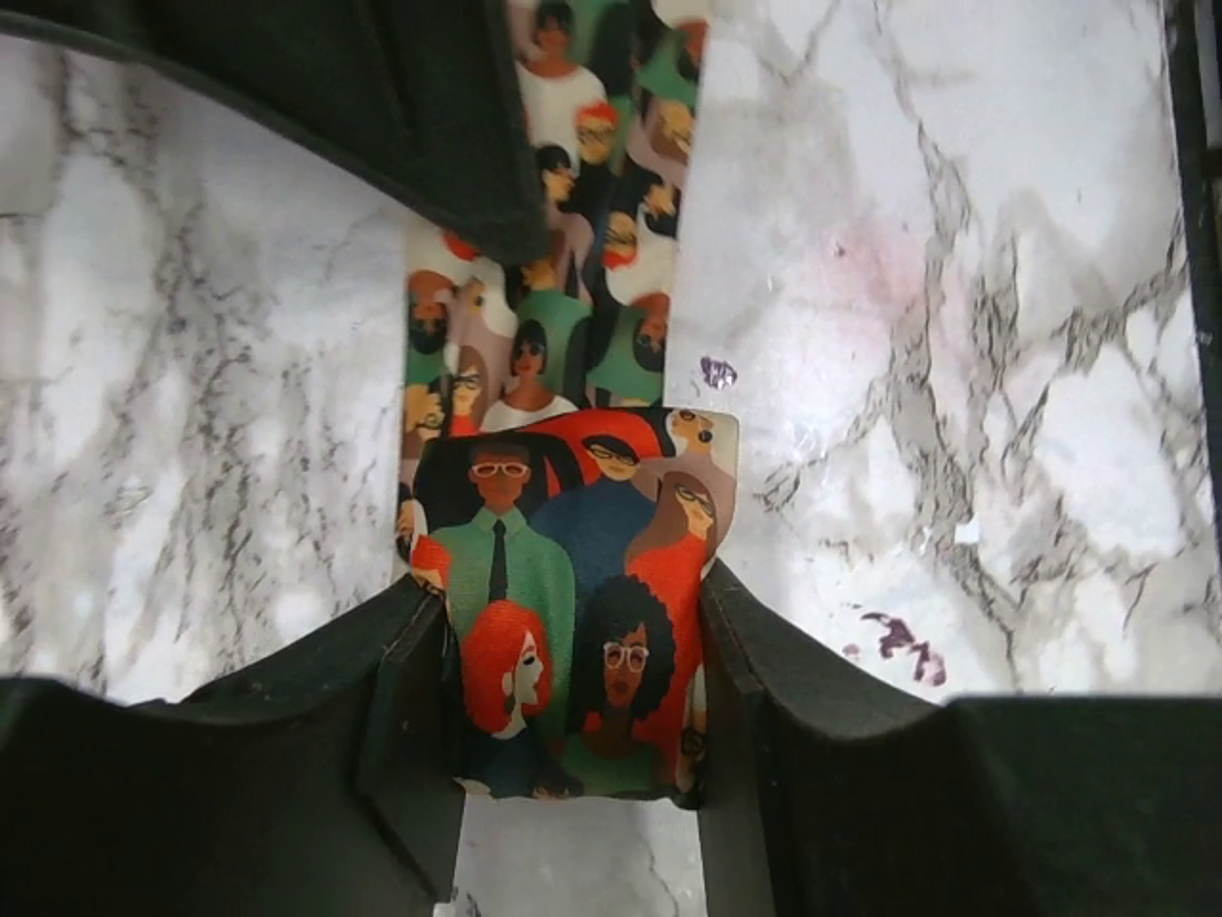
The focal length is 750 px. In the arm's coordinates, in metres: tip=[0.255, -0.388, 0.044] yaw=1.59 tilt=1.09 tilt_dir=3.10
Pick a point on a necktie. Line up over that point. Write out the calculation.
Necktie: at (499, 581)
Going straight down, the gripper lands at: (584, 561)
Error right in the picture ~ -0.015 m
Error up in the picture ~ -0.006 m
Picture right, in the arm's axes = (cos(yaw), sin(yaw)) = (cos(1.59), sin(1.59)) = (-0.019, 1.000)
Picture up, in the arm's axes = (-sin(yaw), cos(yaw)) = (-1.000, -0.019)
Move = error right * picture right + error up * picture up = -0.015 * (-0.019, 1.000) + (-0.006) * (-1.000, -0.019) = (0.006, -0.015) m
Goal = tip + move = (0.255, -0.388) + (0.006, -0.015) = (0.261, -0.403) m
Distance to move = sqrt(0.006**2 + (-0.015)**2) = 0.016 m
Lined up to begin with (within 0.02 m)? 0.016 < 0.02, so yes
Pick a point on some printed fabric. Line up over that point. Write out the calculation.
Printed fabric: at (537, 362)
Going straight down, the gripper lands at: (584, 561)
Error right in the picture ~ -0.010 m
Error up in the picture ~ 0.050 m
Picture right, in the arm's axes = (cos(yaw), sin(yaw)) = (cos(1.59), sin(1.59)) = (-0.019, 1.000)
Picture up, in the arm's axes = (-sin(yaw), cos(yaw)) = (-1.000, -0.019)
Move = error right * picture right + error up * picture up = -0.010 * (-0.019, 1.000) + 0.050 * (-1.000, -0.019) = (-0.050, -0.011) m
Goal = tip + move = (0.255, -0.388) + (-0.050, -0.011) = (0.205, -0.399) m
Distance to move = sqrt((-0.050)**2 + (-0.011)**2) = 0.051 m
Lined up to begin with (within 0.02 m)? 0.051 >= 0.02, so no
